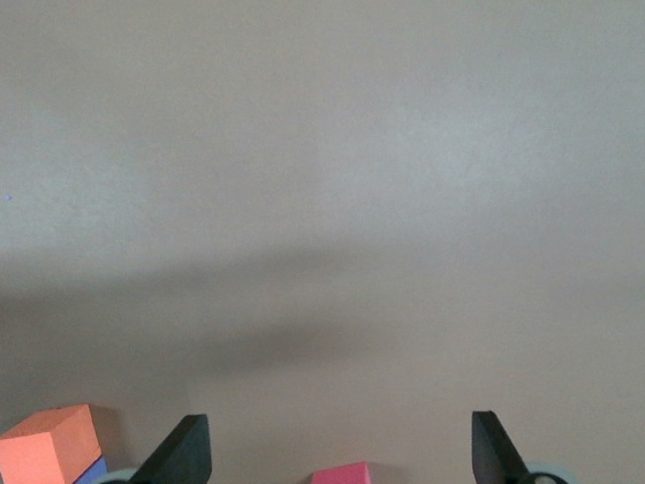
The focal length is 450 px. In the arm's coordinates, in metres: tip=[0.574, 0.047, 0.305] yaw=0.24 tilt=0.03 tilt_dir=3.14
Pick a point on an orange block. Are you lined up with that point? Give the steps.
Orange block: at (47, 452)
Going straight down, the gripper lands at: (367, 280)
Gap right in the image ≈ -0.316 m
Gap up in the image ≈ -0.160 m
Image right, in the arm's axes = (cos(yaw), sin(yaw)) = (cos(0.24), sin(0.24)) = (0.971, 0.238)
Image up, in the arm's axes = (-sin(yaw), cos(yaw)) = (-0.238, 0.971)
Move = gap right * image right + gap up * image up = -0.316 * (0.971, 0.238) + (-0.160) * (-0.238, 0.971) = (-0.269, -0.231) m
Target = tip + move = (0.574, 0.047) + (-0.269, -0.231) = (0.305, -0.184) m
Length of the move = sqrt((-0.269)^2 + (-0.231)^2) = 0.355 m
Lined up (within 0.02 m)? 0.355 >= 0.02, so no
